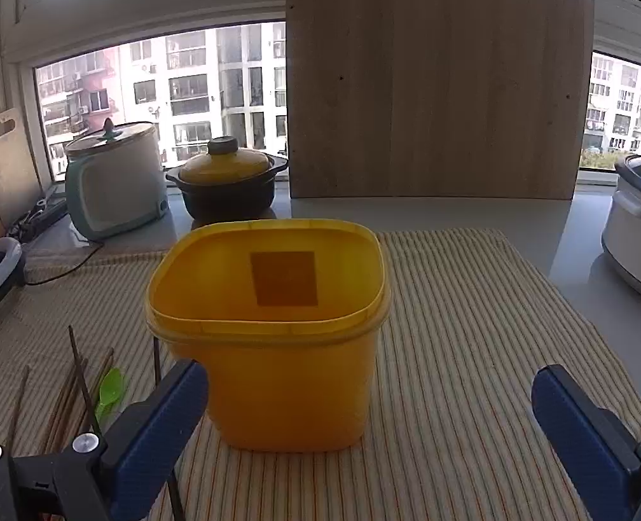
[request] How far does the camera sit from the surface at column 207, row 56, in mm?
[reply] 661 millimetres
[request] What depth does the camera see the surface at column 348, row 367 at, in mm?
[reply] 211 millimetres
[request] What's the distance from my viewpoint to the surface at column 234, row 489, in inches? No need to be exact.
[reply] 10 inches
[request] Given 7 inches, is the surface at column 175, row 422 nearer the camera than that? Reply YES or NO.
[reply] YES
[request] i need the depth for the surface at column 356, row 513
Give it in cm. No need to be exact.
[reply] 23 centimetres
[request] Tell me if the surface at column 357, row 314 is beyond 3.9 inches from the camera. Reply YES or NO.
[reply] YES
